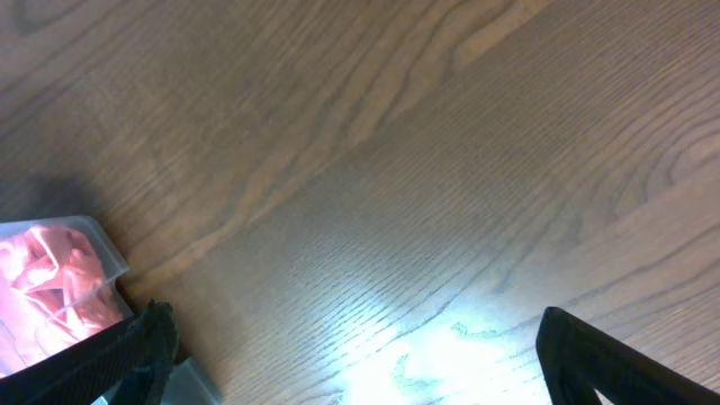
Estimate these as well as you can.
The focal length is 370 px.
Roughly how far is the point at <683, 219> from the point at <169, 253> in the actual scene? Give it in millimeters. about 452 millimeters
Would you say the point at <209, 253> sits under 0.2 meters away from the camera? no
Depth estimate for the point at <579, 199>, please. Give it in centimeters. about 30.8 centimeters
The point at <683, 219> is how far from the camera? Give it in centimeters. about 30.4 centimeters
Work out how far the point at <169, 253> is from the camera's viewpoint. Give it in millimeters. about 339 millimeters
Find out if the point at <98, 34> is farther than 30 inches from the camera no
